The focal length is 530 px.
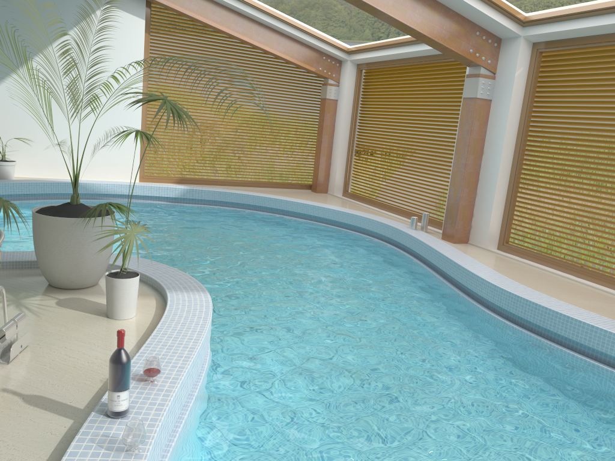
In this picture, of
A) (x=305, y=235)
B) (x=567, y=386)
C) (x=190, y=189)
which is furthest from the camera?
(x=190, y=189)

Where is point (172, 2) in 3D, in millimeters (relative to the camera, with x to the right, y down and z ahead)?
(-2650, -4460, 10421)

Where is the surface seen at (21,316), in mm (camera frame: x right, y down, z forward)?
(-1787, 538, 3326)

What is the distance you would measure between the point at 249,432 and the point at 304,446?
0.34m

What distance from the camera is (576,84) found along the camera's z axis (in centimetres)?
710

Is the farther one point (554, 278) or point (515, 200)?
point (515, 200)

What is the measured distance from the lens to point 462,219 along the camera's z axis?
8.16m

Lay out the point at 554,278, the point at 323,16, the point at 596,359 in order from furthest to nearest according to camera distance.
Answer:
1. the point at 323,16
2. the point at 554,278
3. the point at 596,359

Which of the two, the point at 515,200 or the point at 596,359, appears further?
the point at 515,200

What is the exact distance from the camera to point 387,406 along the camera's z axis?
3.63m

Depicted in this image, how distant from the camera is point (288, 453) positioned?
9.86 ft

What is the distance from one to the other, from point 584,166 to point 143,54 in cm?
832

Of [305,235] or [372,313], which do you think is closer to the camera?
[372,313]

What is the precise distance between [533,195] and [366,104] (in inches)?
208

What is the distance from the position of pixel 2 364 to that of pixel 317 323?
2.66 metres

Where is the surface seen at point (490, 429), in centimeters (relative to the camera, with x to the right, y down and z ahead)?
(120, 130, 347)

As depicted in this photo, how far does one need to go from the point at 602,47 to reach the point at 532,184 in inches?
77.9

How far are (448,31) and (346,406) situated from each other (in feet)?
18.6

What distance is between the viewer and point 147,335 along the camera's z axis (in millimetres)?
3761

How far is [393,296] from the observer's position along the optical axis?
20.0ft

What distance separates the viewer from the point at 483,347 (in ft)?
15.9

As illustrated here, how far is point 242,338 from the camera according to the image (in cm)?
450

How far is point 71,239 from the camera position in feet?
14.1
